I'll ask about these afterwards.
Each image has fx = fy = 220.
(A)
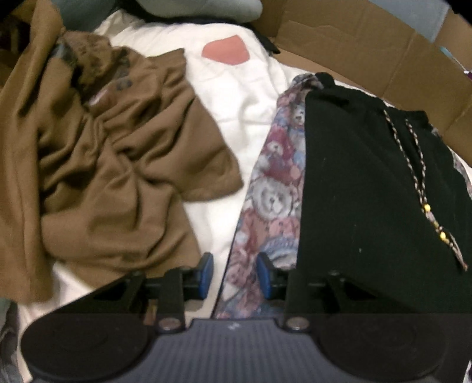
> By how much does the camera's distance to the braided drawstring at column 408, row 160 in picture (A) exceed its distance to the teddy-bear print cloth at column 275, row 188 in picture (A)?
That's about 6.0 centimeters.
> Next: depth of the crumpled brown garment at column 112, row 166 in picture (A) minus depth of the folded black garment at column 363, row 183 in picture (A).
My estimate is -6.5 centimeters.
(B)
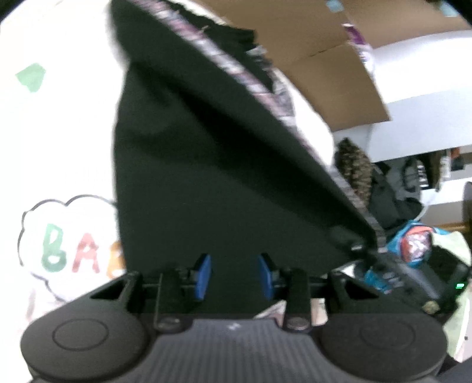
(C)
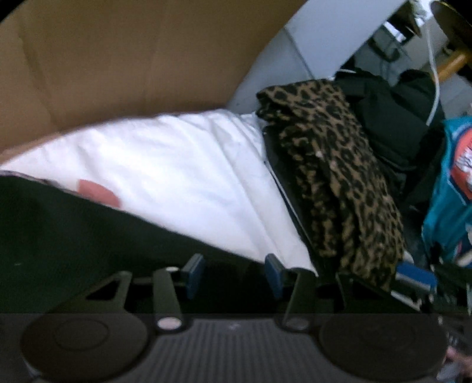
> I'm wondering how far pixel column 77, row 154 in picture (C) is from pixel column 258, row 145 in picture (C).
Best guess: 21.2 centimeters.
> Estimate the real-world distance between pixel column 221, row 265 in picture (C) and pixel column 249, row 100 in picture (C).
About 25.3 centimeters apart.
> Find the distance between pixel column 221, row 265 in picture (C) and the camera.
Its depth is about 15.8 centimeters.
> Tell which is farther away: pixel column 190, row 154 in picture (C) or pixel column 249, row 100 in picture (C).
Pixel column 249, row 100 in picture (C) is further away.
